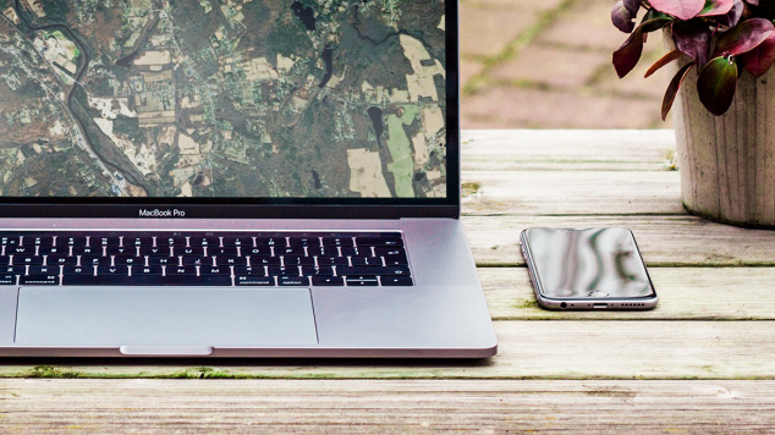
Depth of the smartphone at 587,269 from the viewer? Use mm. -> 1109 millimetres, roughly.
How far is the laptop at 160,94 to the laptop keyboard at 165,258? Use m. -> About 0.099 metres apart.
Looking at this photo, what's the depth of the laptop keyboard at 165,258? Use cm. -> Estimated at 109.7 centimetres.
